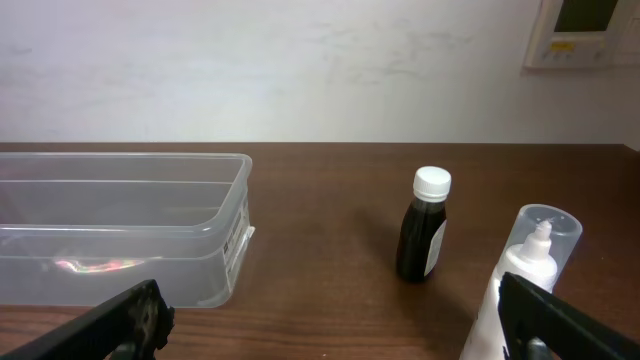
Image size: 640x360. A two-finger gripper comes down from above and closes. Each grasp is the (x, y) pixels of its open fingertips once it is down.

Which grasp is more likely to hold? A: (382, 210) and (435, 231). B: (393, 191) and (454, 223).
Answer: B

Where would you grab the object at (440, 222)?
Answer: [[399, 199], [458, 211]]

